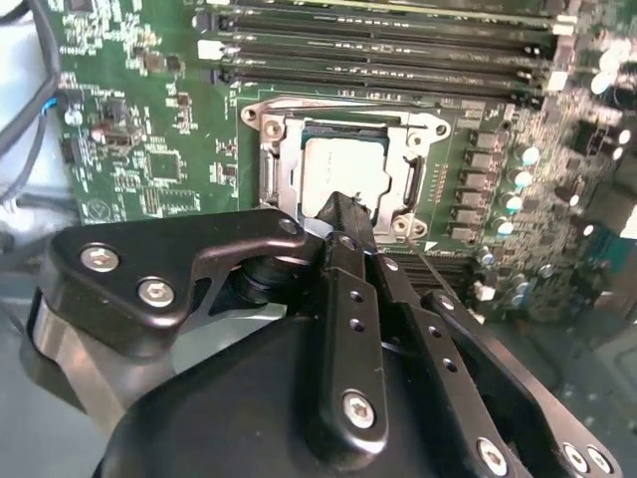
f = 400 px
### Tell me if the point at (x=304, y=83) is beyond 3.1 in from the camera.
yes

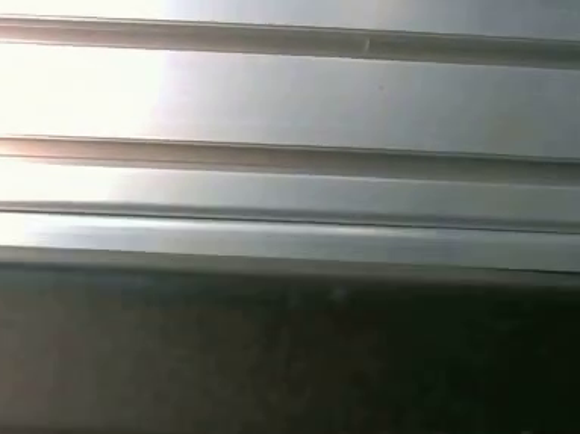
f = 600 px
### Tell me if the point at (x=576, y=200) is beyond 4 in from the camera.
yes

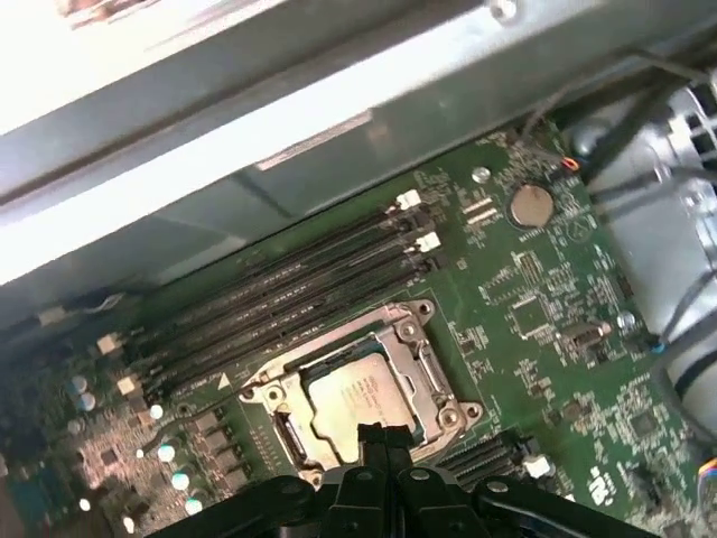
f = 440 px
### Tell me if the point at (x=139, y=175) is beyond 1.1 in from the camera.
yes

